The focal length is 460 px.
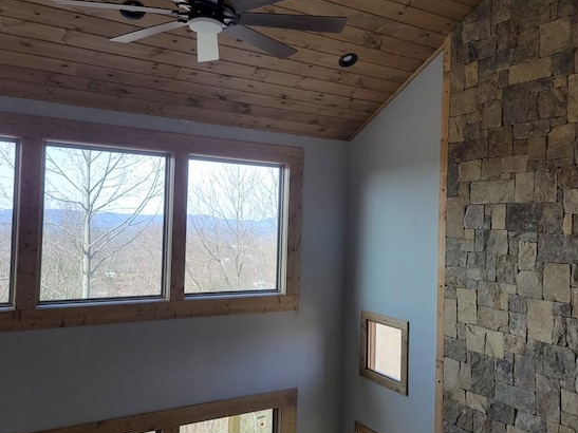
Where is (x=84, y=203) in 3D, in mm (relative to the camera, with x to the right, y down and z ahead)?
(-1863, -120, 4197)

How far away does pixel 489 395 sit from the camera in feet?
12.3

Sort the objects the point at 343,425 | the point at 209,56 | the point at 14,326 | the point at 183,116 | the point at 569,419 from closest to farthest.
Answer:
the point at 209,56, the point at 569,419, the point at 14,326, the point at 183,116, the point at 343,425

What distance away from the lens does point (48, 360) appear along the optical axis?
12.9 feet

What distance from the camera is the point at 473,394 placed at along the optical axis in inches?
152

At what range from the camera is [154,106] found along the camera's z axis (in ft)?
14.1

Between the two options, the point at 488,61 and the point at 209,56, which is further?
the point at 488,61

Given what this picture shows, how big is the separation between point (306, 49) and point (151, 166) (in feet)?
6.06

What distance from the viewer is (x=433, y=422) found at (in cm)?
422

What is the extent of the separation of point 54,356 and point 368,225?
3.32 metres

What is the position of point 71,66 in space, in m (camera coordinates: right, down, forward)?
(-1.75, -1.21, 3.71)

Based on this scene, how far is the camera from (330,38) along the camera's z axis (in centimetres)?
394

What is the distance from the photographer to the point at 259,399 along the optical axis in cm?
486

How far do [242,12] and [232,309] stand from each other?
3178 mm

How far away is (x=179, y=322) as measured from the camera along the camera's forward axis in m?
4.51

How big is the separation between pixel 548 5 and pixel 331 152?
256 cm

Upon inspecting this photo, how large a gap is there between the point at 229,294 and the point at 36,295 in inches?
70.7

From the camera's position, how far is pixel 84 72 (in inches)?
149

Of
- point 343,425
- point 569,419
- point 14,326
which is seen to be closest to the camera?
point 569,419

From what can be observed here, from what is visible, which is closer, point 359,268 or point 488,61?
point 488,61

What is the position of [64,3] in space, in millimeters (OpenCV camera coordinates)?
(-1080, -1026, 2227)

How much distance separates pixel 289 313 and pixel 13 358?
2620mm
